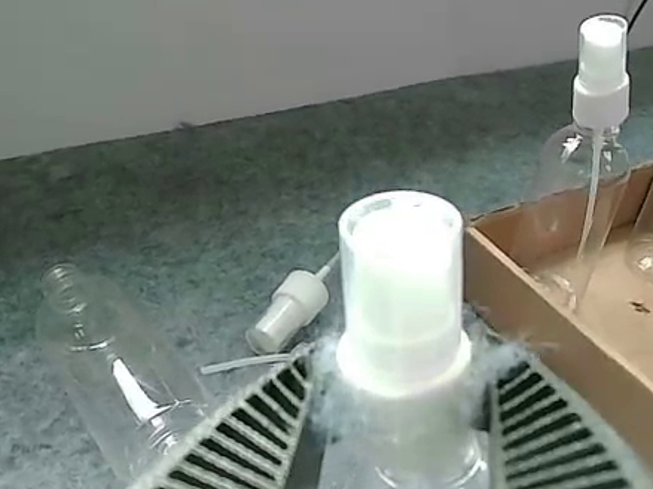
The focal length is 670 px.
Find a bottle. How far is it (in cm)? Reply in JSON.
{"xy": [139, 400], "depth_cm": 28.6}
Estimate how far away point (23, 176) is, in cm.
39.9
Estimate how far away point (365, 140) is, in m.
0.480
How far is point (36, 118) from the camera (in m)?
0.410
